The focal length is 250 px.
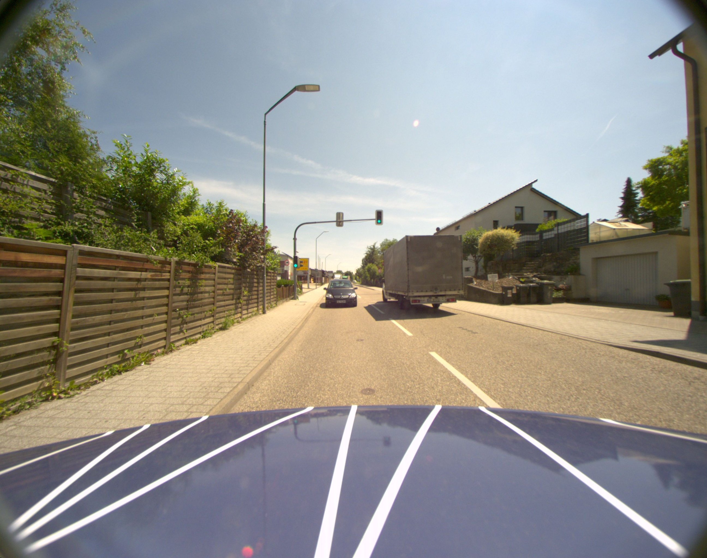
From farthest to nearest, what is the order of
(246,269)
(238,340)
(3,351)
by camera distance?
(246,269) > (238,340) > (3,351)

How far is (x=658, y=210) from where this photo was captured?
1803cm

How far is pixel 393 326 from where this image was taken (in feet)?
28.4

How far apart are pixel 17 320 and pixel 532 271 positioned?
1951 centimetres

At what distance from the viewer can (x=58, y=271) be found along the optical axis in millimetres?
2894

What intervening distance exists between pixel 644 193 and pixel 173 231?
27.5 meters

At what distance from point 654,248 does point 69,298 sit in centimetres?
1647

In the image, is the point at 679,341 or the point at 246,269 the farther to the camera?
the point at 246,269

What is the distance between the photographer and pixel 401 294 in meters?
10.9

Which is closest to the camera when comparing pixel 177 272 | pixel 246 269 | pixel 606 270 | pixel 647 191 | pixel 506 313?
pixel 177 272

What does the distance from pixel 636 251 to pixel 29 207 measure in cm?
1769

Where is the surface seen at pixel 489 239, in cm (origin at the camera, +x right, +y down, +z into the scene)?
(873, -271, 1610)

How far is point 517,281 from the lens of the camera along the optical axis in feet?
46.6

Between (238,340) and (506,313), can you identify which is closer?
(238,340)

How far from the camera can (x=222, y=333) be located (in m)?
6.94

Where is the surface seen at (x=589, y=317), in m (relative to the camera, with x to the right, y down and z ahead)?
(8.12, 1.23, 8.59)

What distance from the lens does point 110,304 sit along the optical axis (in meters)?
3.62

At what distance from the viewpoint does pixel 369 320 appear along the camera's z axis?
32.8ft

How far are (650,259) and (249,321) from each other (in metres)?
15.8

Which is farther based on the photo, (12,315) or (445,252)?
(445,252)

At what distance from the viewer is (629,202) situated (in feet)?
120

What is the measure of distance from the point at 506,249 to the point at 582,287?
4.42 m

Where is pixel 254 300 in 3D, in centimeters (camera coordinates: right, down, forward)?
(-391, 74, 965)
